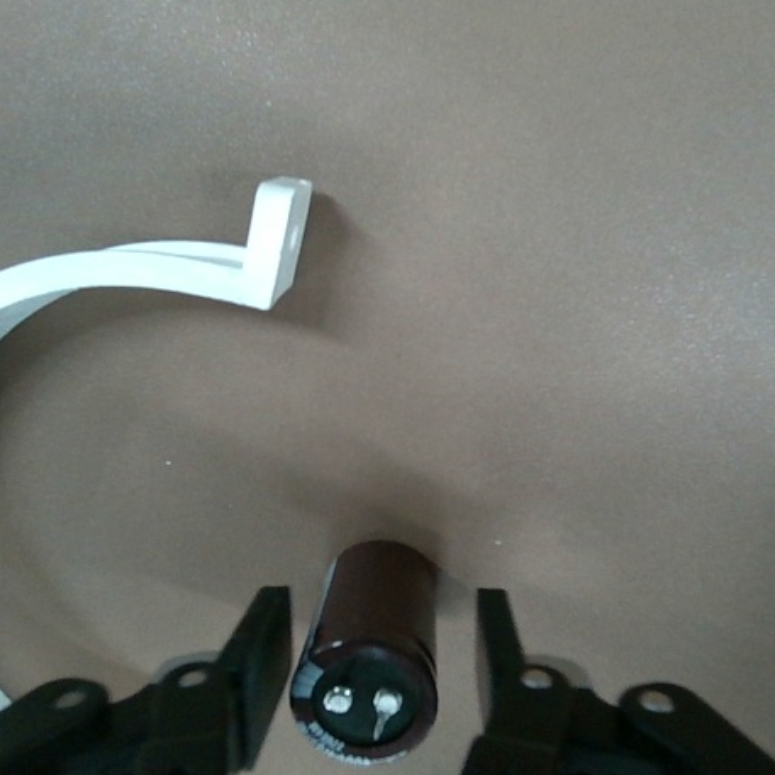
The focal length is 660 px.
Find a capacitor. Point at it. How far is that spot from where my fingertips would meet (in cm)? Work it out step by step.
Where the fingertips would meet: pixel (381, 647), depth ≈ 16.4 cm
Capacitor: pixel (362, 692), depth ≈ 12.4 cm
Forward = object depth − fingertip depth = 12.4 − 16.4 = -4.0 cm
Right of the fingertips ≈ -0.1 cm
Down from the fingertips ≈ -0.7 cm
Straight-line distance = √(forward² + right² + down²) = √((-4.0)² + (-0.1)² + (-0.7)²) = 4.1 cm
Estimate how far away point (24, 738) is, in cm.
9.8
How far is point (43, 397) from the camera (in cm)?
16.1
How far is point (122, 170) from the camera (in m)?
0.149
